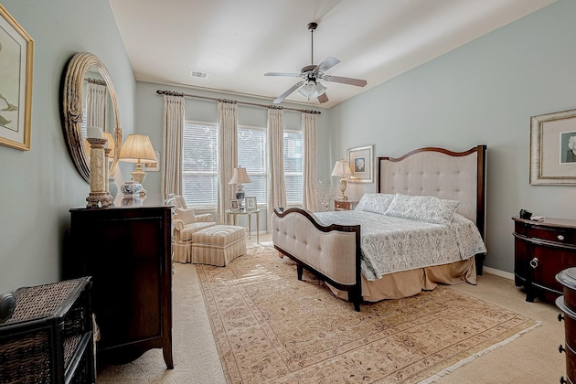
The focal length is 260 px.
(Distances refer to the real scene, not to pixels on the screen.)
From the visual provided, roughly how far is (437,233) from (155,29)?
13.7ft

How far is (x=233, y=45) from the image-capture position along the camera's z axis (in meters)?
3.58

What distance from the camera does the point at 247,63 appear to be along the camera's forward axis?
4130 mm

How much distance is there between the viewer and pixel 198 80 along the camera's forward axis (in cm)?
490

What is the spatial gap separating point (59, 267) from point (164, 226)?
0.61 meters

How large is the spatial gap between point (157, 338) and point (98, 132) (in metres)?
1.35

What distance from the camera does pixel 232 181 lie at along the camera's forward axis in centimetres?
497

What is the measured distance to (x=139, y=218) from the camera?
1.60 metres

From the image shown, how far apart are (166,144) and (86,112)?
329 cm

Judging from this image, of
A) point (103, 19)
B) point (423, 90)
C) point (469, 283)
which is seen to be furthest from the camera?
point (423, 90)

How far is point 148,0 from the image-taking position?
2.72 m

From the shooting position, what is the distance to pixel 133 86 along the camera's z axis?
4614 millimetres

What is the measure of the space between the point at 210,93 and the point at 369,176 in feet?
12.2

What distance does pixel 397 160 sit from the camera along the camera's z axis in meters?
4.58

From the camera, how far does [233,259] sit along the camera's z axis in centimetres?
402

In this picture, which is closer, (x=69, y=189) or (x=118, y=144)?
(x=69, y=189)

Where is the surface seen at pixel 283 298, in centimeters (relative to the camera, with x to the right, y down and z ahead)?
(-4, 111, 271)

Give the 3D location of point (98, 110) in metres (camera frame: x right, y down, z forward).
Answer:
(-1.54, -0.66, 2.12)

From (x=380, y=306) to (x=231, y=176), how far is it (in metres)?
3.88

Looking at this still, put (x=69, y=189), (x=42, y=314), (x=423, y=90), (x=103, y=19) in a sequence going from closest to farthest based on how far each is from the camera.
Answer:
(x=42, y=314) → (x=69, y=189) → (x=103, y=19) → (x=423, y=90)

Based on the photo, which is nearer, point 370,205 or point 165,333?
point 165,333

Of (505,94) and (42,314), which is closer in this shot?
(42,314)

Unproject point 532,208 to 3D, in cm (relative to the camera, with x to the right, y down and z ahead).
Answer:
(282, 19, 297)
